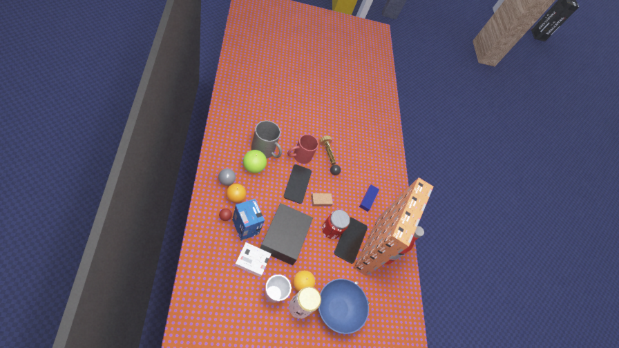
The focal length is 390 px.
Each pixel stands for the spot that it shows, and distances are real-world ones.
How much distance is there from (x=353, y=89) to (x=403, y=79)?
1.316 meters

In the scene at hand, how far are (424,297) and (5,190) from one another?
2.085 meters

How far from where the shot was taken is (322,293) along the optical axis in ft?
3.811

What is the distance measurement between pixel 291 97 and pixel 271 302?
798 millimetres

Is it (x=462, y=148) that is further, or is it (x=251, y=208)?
(x=462, y=148)

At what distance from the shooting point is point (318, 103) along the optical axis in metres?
1.571

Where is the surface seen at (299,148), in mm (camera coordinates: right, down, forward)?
(-35, -90, 1353)

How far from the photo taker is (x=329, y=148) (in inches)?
56.56

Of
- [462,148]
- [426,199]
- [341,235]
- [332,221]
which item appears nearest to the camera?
[426,199]

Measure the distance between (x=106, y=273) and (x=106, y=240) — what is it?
9.6 cm

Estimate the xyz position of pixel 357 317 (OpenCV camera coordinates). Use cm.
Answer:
(14.4, 43.1, 116.7)

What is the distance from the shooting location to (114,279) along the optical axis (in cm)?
101.9

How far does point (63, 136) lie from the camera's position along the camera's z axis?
196.9 centimetres

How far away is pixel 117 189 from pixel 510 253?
7.270 ft

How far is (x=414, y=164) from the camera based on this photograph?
2.470 metres

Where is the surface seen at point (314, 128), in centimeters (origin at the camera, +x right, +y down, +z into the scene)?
(2.0, -17.7, 150.6)

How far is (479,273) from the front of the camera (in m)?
2.202

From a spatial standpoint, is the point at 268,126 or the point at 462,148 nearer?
the point at 268,126

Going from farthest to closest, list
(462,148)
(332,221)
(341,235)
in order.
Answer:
1. (462,148)
2. (341,235)
3. (332,221)

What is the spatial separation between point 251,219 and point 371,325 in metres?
0.489

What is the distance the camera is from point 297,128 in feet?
4.870

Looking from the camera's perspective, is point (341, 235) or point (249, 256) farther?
point (341, 235)

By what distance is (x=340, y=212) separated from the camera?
4.062 feet
